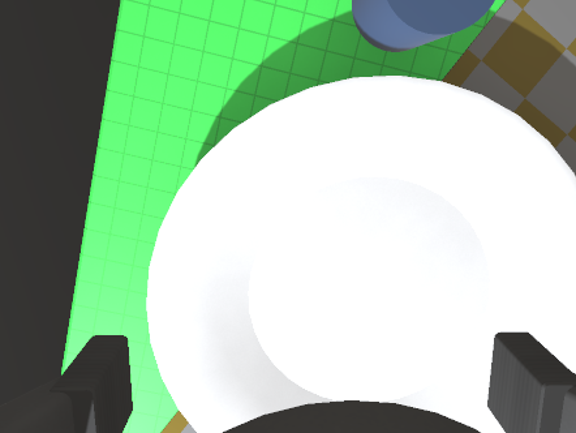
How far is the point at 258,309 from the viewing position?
22.3 centimetres

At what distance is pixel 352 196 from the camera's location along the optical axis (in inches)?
8.27

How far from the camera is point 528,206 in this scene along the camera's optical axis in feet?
0.671

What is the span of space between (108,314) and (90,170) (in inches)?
20.00

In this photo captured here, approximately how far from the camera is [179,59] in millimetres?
197

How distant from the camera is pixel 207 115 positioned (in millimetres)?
203

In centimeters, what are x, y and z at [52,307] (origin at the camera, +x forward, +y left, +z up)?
(66.0, 34.2, -13.1)

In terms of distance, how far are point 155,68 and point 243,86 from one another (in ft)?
0.130

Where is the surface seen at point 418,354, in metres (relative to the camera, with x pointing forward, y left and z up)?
(0.232, -0.066, -0.069)

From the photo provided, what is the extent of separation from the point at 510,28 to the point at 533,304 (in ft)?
0.425

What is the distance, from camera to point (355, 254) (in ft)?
0.714

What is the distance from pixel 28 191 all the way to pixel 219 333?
391 millimetres

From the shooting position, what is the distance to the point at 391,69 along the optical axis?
0.201 meters

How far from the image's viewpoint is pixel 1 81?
401 mm
